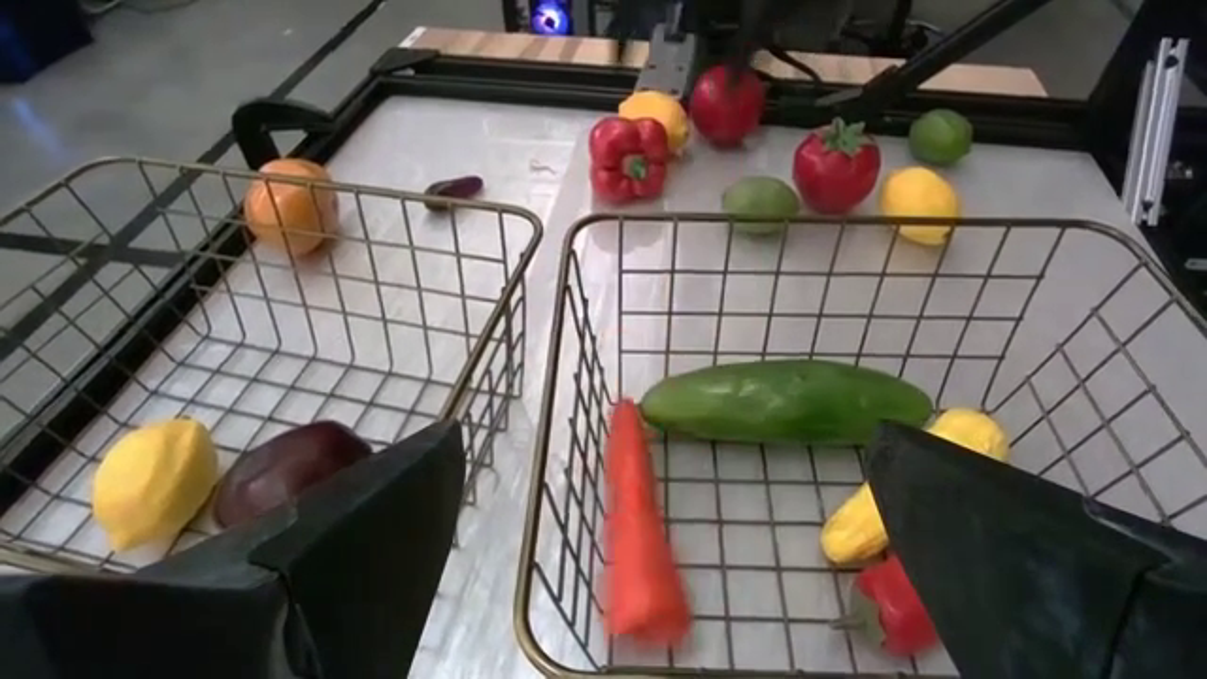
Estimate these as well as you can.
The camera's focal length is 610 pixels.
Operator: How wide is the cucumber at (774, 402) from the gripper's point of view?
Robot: Around 4.5 centimetres.
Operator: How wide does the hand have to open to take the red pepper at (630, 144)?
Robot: Around 6.8 centimetres.
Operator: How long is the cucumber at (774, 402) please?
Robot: Around 16.4 centimetres.
